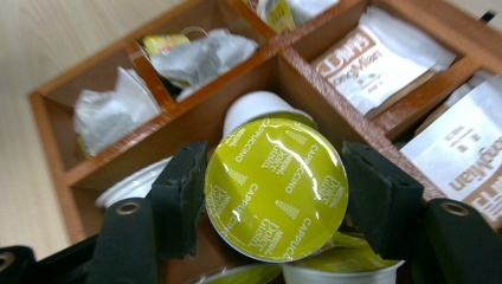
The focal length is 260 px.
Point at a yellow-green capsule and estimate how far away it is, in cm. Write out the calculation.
Position in the image: (276, 186)
Endpoints: (224, 138), (327, 241)
Apparent size = sqrt((327 - 224)^2 + (241 - 138)^2) = 146 px
Actual size ≈ 5.3 cm
Depth = focal length * actual size / apparent size = 260 * 5.3 / 146 = 9.4 cm
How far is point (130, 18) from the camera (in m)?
0.230
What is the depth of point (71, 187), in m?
0.118
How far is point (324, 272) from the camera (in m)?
0.089
